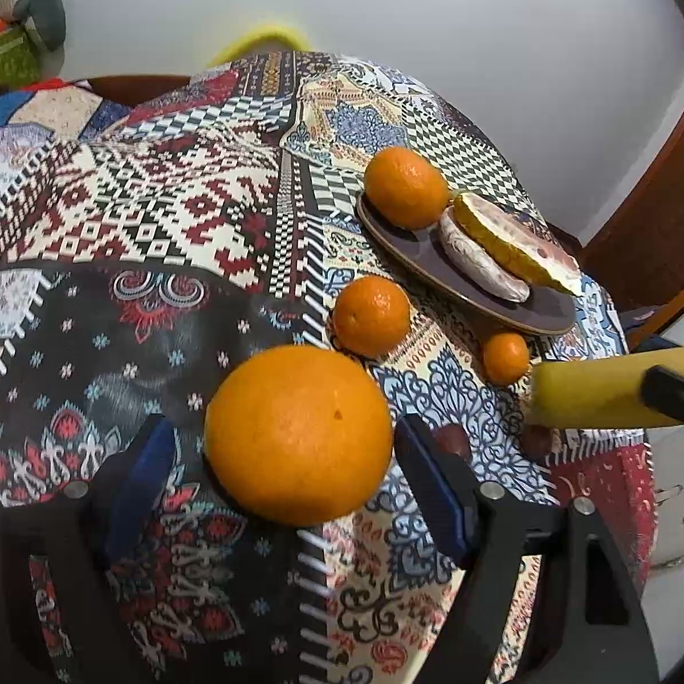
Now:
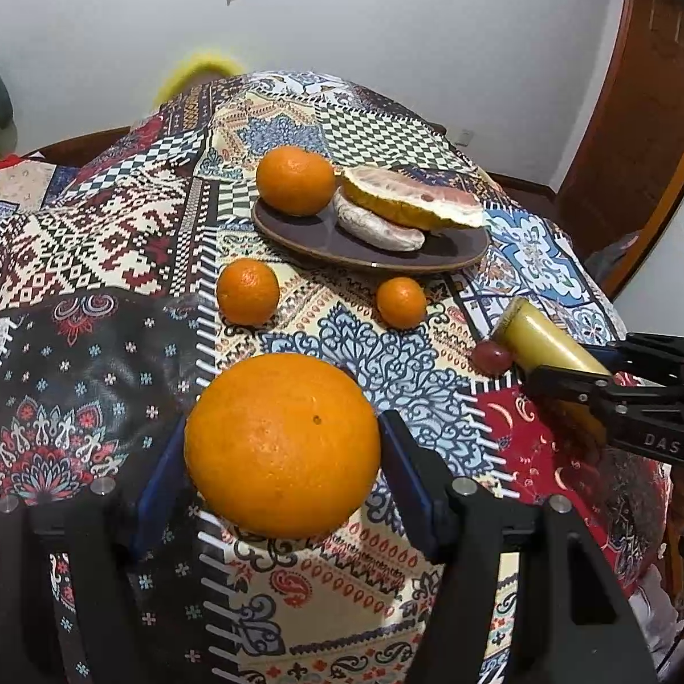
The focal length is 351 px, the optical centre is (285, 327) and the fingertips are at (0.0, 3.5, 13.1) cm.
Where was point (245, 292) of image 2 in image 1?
[380, 322]
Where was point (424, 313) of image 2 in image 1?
[523, 375]
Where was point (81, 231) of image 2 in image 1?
[153, 179]
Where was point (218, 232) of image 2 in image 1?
[323, 225]
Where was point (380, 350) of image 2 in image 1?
[479, 406]
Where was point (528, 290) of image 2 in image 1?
[591, 362]
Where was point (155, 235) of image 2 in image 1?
[250, 210]
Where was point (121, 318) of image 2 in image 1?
[210, 315]
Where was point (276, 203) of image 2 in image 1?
[385, 208]
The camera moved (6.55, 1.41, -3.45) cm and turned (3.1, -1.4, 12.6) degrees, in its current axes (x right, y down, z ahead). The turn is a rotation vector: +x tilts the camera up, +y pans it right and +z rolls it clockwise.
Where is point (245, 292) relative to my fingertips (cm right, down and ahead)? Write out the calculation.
Match in image 1: (380, 322)
Lens distortion: small
Without the rotation = (380, 322) rotated by (-3.1, 1.4, -12.6) degrees = (388, 319)
Disparity in x = 388 − 245 = 143 px
Pixels from centre = 388 − 285 = 103 px
Depth = (focal length × move right − pixels from centre × move ahead) ÷ disparity = (351 × 6.55 − 103 × (-3.45)) ÷ 143 = (2299.05 − (-355.35)) ÷ 143 = 2654.4 ÷ 143 = 18.6 cm
Right of the camera = (x − centre x) × depth ÷ focal length = (245 − 285) × 18.6 ÷ 351 = -2.1 cm
Down from the camera = (y − centre y) × depth ÷ focal length = (292 − 327) × 18.6 ÷ 351 = -1.9 cm
Offset = (right, down, depth) − fingertips = (-2.1, -1.9, 18.6) − (0.0, 3.5, 13.1) = (-2.1, -5.4, 5.5) cm
Would closing now pinch that exact spot? no
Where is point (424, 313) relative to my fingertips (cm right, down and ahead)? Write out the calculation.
Match in image 1: (523, 375)
Lens distortion: too large to triangulate
Depth ≈ 20.4 cm
Right of the camera ≈ 8.5 cm
Down from the camera ≈ -0.9 cm
Offset = (right, down, depth) − fingertips = (8.5, -0.9, 20.4) − (0.0, 3.5, 13.1) = (8.5, -4.4, 7.3) cm
Would closing now pinch that exact spot? no
